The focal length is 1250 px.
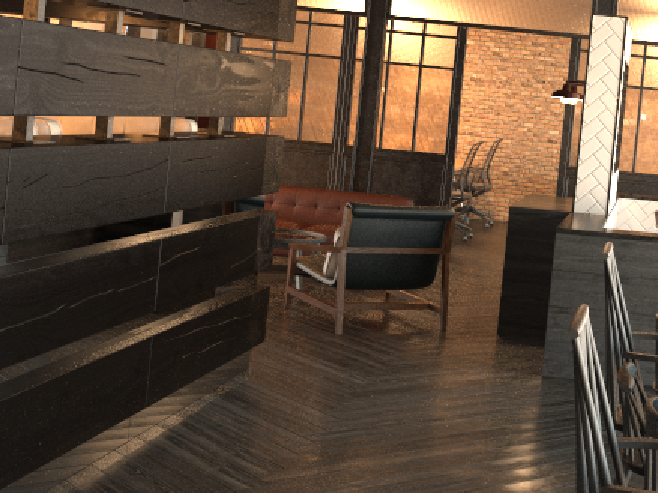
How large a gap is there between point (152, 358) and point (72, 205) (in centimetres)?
105

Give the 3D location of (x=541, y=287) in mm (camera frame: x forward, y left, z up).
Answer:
(8074, -1334, -280)

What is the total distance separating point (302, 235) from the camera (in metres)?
9.86

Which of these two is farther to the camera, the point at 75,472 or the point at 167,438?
the point at 167,438

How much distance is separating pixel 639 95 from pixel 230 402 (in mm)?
6785

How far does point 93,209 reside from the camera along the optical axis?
15.7 feet

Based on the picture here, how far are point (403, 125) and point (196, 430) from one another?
7017 mm

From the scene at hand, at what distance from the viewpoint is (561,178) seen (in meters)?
12.0

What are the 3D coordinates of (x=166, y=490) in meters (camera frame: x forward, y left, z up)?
(4.88, 0.52, -0.85)

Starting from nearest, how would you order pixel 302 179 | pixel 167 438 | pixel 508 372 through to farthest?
pixel 167 438 < pixel 508 372 < pixel 302 179

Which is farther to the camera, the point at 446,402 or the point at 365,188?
the point at 365,188

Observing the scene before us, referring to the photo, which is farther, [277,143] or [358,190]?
[358,190]

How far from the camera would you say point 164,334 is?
5.56 m

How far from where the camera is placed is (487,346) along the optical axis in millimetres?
7746

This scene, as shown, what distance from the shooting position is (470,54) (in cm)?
1579

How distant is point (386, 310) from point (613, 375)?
481 centimetres

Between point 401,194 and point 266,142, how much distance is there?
5.98 metres

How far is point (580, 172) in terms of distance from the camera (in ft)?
26.0

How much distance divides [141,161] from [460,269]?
6326 millimetres

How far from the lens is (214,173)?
231 inches

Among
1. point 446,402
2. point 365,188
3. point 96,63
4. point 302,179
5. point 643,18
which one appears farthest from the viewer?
point 302,179

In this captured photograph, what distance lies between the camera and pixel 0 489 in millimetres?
4428

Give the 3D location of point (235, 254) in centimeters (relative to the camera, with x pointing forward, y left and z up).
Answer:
(627, 40, -3)
